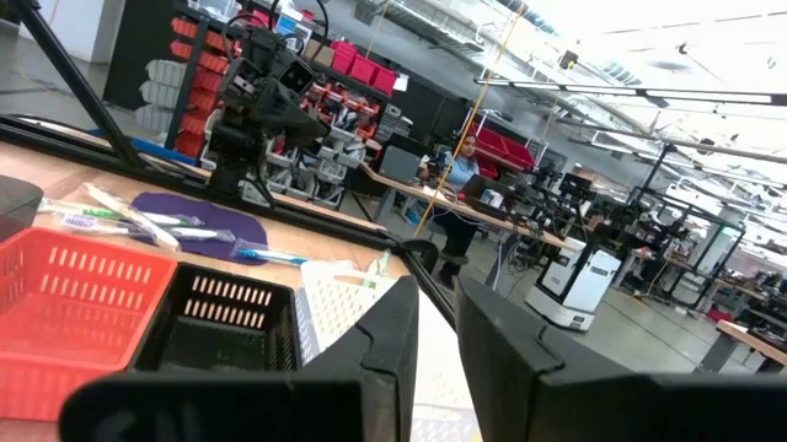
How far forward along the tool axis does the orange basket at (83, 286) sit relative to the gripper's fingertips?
about 20.7 cm

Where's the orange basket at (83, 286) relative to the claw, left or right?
left

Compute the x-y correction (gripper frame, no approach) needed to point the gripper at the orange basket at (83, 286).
left by 28.6 cm, down by 11.9 cm

